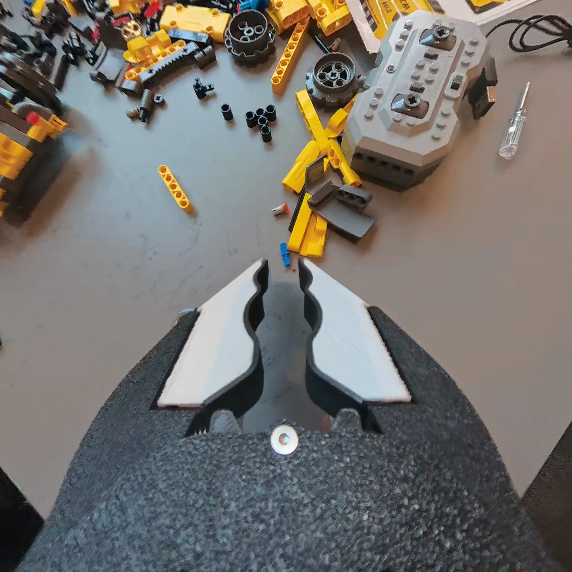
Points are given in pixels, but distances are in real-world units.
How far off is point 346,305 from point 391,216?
10.1 centimetres

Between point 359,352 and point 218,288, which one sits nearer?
point 359,352

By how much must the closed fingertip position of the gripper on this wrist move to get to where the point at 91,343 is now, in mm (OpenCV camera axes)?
(-135, 54, 15)

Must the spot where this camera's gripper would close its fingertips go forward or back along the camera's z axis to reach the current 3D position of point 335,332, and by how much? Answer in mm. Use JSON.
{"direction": "back", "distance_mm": 68}

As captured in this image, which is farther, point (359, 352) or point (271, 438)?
point (359, 352)

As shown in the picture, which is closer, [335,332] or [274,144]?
[335,332]

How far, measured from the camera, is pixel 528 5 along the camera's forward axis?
0.605ft

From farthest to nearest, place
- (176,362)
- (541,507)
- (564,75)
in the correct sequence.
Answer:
1. (564,75)
2. (541,507)
3. (176,362)

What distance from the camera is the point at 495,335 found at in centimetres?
14.8

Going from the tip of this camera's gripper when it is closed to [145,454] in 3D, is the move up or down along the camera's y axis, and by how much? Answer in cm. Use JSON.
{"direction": "down", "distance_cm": 5.1}

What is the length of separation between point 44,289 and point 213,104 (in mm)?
190

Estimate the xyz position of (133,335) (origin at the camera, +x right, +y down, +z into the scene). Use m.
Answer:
(-0.106, 0.034, 0.166)

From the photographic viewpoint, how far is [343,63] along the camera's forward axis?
175mm

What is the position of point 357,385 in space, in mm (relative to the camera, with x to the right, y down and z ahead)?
(20, 28, 67)

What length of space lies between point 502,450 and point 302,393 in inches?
4.65

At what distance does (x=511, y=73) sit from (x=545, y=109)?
0.037 meters

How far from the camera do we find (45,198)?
0.189 m

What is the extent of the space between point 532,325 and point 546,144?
0.415 ft

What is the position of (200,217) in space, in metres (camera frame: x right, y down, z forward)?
(-0.063, -0.050, 0.177)

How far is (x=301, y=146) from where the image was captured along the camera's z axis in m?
0.180

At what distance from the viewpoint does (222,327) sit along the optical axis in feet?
0.283

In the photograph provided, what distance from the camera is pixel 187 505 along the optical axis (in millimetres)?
42

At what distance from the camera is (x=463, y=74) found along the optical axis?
13.9 centimetres

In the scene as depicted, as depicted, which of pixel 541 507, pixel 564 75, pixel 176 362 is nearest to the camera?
pixel 176 362

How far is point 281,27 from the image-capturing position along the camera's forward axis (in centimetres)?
19.0

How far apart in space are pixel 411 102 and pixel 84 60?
10.70 inches

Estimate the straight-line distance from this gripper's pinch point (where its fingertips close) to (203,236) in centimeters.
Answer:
6.7
